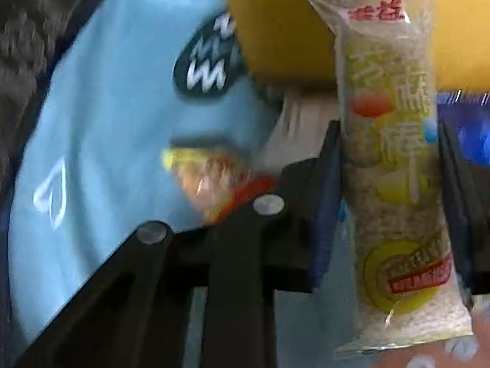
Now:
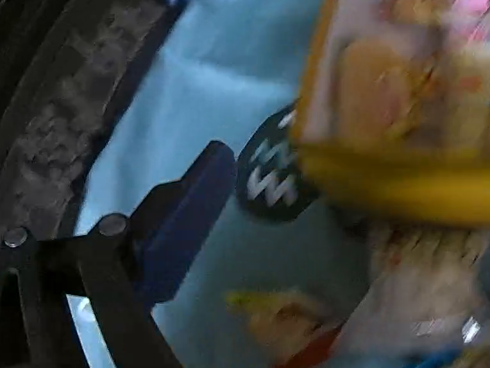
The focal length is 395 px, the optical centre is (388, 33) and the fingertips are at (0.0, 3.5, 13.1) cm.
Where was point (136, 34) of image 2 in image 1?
out of view
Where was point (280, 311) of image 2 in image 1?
[208, 162]
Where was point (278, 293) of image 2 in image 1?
[206, 151]
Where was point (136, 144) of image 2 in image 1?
[94, 49]
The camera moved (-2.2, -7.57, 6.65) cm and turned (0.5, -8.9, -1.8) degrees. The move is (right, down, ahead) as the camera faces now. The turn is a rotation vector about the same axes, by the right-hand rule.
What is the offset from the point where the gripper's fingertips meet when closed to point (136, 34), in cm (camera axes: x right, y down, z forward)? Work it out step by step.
In image 1: out of view, so can't triangulate
Estimated depth: about 27.1 cm
Right of the camera: about -20.2 cm
Down from the camera: about 0.1 cm
Offset = (right, down, depth) - fingertips = (-20.2, 0.1, 27.1) - (0.0, 3.5, 13.1) = (-20.2, -3.4, 14.0) cm
Between the fingers? no
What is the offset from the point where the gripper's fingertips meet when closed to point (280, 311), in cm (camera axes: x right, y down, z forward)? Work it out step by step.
In image 1: (208, 162)
Lens distortion: too large to triangulate
Estimated depth: about 18.3 cm
Right of the camera: about -6.3 cm
Down from the camera: about 16.2 cm
Offset = (right, down, depth) - fingertips = (-6.3, 16.2, 18.3) - (0.0, 3.5, 13.1) = (-6.3, 12.7, 5.2) cm
Between the fingers? no
